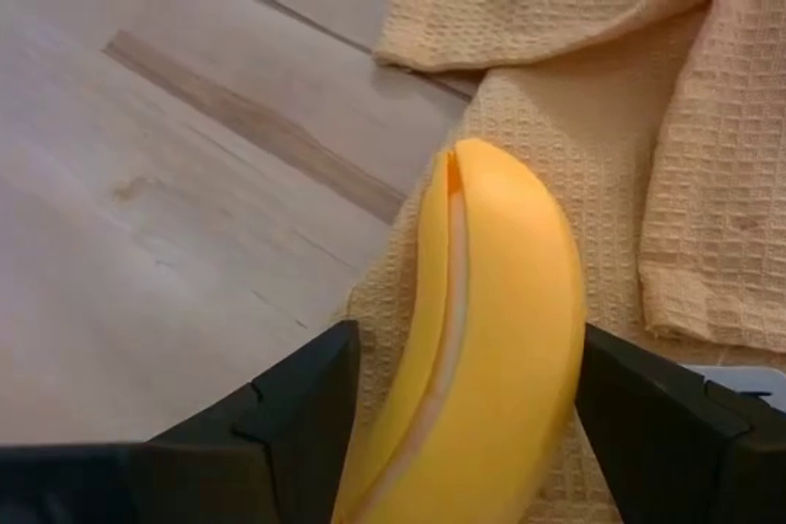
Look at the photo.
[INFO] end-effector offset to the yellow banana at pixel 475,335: 0.2 cm left, then 1.3 cm up, then 2.0 cm back
